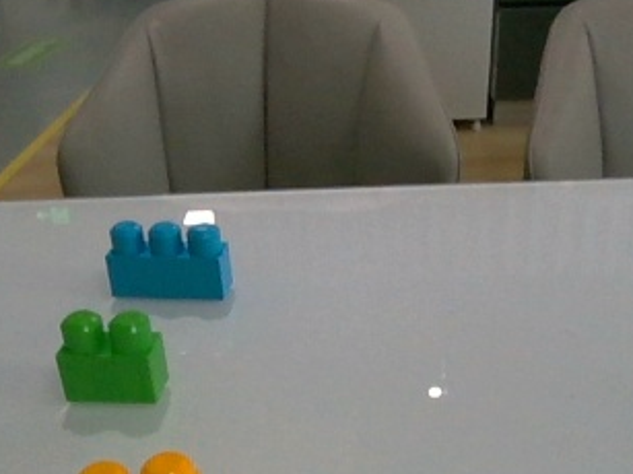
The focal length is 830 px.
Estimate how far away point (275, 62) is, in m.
1.055
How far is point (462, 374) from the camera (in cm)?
57.6
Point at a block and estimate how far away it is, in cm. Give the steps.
Location: (153, 266)
Endpoints: (107, 258), (229, 263)
Size in pixels = sqrt((229 - 107)^2 + (263 - 258)^2) = 122 px
Real size: about 10.1 cm
Distance from the camera = focal length * real size / size in pixels = 830 * 10.1 / 122 = 68.7 cm
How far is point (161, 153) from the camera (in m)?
1.065
